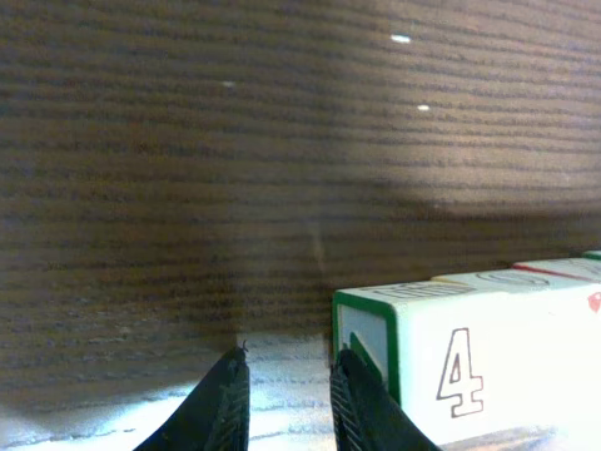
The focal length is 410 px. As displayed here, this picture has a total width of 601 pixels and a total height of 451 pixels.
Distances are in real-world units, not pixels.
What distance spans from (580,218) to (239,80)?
0.12m

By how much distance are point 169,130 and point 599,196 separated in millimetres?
135

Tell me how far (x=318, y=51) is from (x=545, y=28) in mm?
69

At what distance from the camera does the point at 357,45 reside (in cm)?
9.5

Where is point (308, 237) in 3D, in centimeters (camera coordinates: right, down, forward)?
(0.2, 0.3, 10.0)

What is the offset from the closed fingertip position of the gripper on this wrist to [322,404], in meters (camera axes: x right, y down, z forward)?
(0.009, 0.015, 0.016)

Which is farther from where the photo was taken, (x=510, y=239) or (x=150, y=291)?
(x=510, y=239)

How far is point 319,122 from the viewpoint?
95mm

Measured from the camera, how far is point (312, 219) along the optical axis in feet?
0.33

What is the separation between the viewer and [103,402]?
0.295ft

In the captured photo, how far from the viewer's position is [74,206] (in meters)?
0.08

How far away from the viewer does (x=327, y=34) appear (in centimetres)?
9.2

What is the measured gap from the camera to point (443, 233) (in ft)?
0.38

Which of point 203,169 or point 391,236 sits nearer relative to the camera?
point 203,169

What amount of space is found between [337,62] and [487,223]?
2.54 inches

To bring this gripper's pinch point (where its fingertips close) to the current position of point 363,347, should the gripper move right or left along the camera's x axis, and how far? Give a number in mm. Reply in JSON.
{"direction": "right", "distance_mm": 18}

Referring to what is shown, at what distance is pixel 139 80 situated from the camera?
0.263ft

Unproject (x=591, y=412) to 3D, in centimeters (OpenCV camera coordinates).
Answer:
(11.1, 7.2, 15.6)

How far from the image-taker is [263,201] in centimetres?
9.4

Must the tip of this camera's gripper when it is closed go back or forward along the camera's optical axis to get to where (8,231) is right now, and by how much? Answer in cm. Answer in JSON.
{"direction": "back", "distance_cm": 1.8}

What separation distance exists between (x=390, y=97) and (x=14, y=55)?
79 mm

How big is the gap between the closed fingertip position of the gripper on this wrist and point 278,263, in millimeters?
25

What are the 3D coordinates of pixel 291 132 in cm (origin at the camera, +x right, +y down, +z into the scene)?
(-0.2, -2.1, 9.3)

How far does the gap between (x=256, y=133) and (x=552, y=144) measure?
0.09 meters

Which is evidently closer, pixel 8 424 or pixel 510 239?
pixel 8 424
